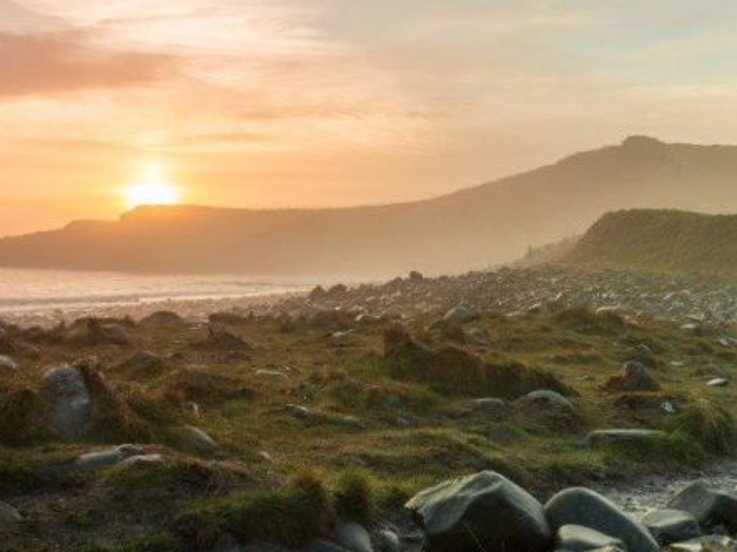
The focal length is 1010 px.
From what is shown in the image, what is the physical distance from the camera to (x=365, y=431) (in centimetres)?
1163

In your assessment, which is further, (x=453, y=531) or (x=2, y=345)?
(x=2, y=345)

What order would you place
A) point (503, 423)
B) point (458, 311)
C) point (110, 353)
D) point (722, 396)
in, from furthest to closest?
point (458, 311), point (110, 353), point (722, 396), point (503, 423)

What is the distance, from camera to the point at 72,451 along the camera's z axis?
9356mm

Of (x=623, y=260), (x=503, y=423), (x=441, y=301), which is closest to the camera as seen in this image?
(x=503, y=423)

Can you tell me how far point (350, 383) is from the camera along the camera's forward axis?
44.0ft

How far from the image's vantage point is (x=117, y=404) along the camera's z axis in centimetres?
1034

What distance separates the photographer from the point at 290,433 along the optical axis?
11268mm

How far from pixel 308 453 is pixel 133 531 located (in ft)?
8.64

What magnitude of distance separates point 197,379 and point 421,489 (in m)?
4.35

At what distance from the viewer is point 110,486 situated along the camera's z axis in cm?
868

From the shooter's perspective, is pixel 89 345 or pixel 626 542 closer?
pixel 626 542

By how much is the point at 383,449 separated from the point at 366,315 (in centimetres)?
1548

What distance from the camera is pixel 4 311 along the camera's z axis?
1561 inches

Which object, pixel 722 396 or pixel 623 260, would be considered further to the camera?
pixel 623 260

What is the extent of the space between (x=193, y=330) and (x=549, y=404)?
1136 cm

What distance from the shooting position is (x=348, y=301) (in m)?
37.0

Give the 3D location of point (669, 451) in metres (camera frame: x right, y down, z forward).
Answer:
(3.46, 2.02, 11.30)

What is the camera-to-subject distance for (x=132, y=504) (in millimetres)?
8452

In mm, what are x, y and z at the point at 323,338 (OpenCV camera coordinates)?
(-864, 1252, 19980)

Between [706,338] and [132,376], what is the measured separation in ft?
39.7

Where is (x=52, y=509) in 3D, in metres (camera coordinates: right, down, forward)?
(-2.57, 1.92, 8.35)

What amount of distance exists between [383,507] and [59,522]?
2775mm
